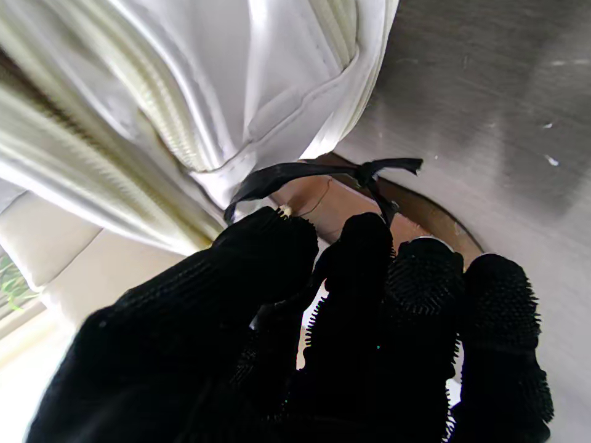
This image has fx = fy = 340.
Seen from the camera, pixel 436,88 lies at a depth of 11 cm.
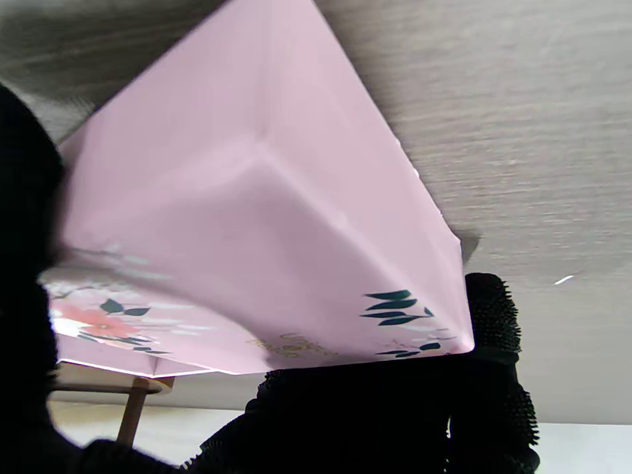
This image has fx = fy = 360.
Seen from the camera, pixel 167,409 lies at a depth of 50 cm.
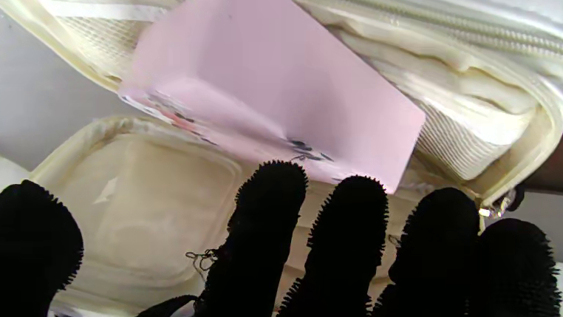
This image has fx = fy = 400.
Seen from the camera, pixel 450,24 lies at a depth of 13 cm.
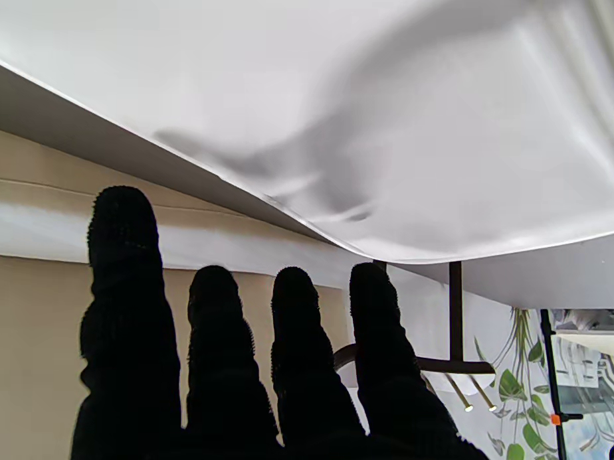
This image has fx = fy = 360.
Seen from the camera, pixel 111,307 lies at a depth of 8 cm.
